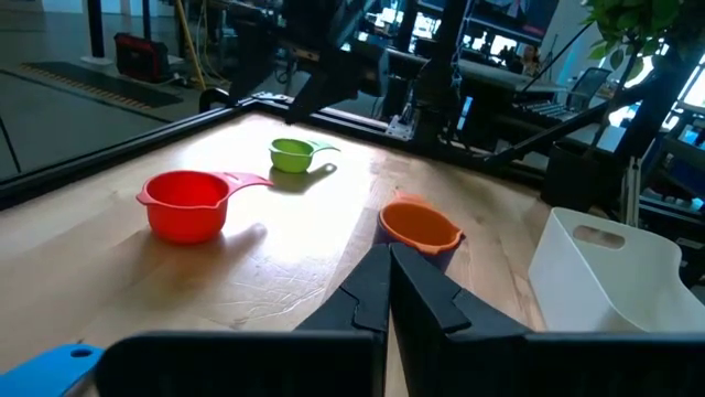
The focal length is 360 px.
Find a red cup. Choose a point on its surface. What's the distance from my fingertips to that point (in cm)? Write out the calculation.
Where the fingertips would meet: at (388, 264), depth ≈ 11.0 cm
Red cup: at (184, 196), depth ≈ 36.0 cm
Ahead = object depth − fingertip depth = 36.0 − 11.0 = 25.0 cm
Right of the fingertips ≈ -18.3 cm
Down from the fingertips ≈ -2.5 cm
Distance = √(ahead² + right² + down²) = √(25.0² + (-18.3)² + (-2.5)²) = 31.1 cm
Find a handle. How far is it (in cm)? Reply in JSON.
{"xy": [47, 375], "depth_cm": 19.4}
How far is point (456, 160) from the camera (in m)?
0.76
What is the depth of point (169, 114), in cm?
325.0
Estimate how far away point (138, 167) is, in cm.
46.2
